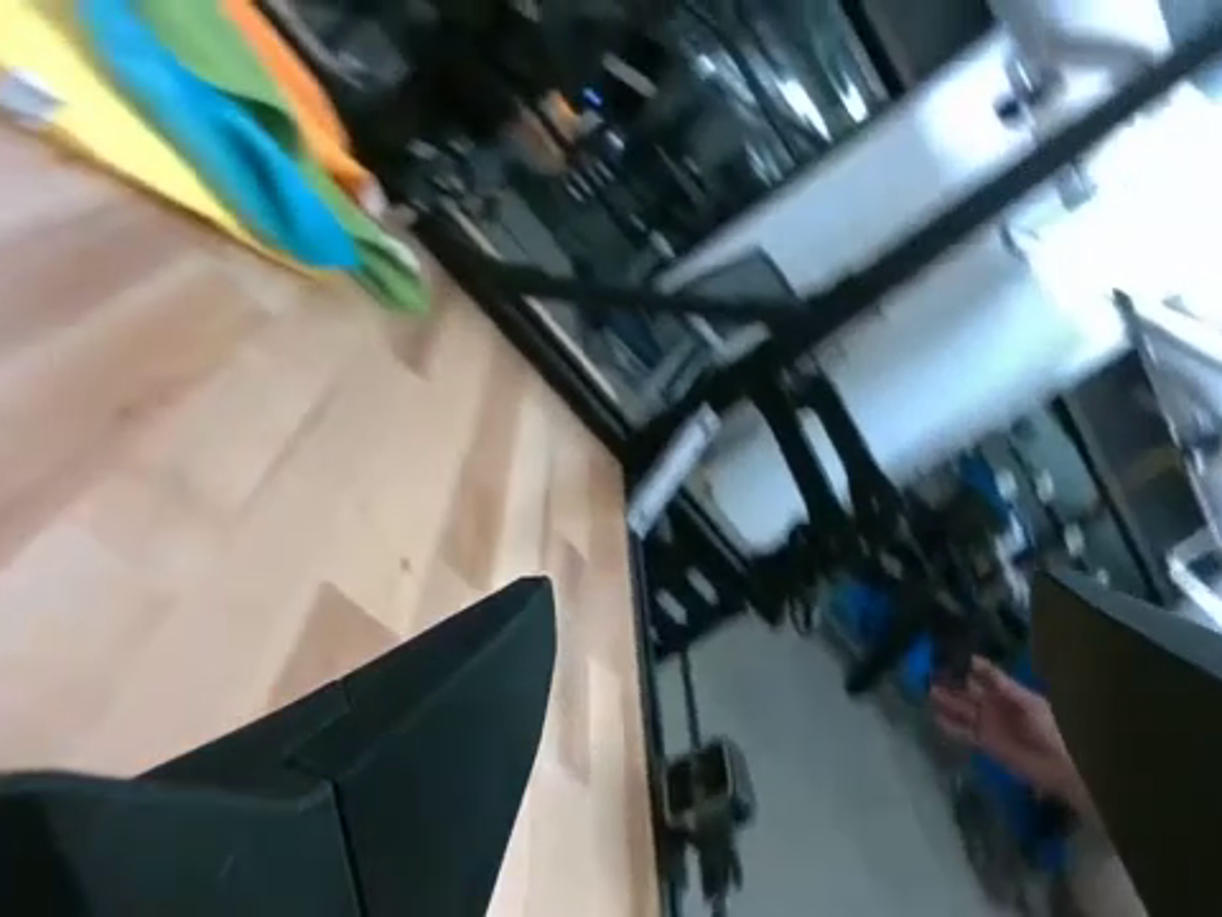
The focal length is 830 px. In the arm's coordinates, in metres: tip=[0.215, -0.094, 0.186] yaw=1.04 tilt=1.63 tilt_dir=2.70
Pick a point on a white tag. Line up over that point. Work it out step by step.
White tag: pixel (24, 98)
Going straight down, the gripper lands: below the picture
Error right in the picture ~ -0.255 m
Error up in the picture ~ 0.260 m
Picture right, in the arm's axes = (cos(yaw), sin(yaw)) = (cos(1.04), sin(1.04)) = (0.506, 0.862)
Picture up, in the arm's axes = (-sin(yaw), cos(yaw)) = (-0.862, 0.506)
Move = error right * picture right + error up * picture up = -0.255 * (0.506, 0.862) + 0.260 * (-0.862, 0.506) = (-0.353, -0.088) m
New position = tip + move = (0.215, -0.094) + (-0.353, -0.088) = (-0.138, -0.182) m
Length of the move = sqrt((-0.353)**2 + (-0.088)**2) = 0.364 m
Lined up before the move (within 0.02 m)? 0.364 >= 0.02, so no
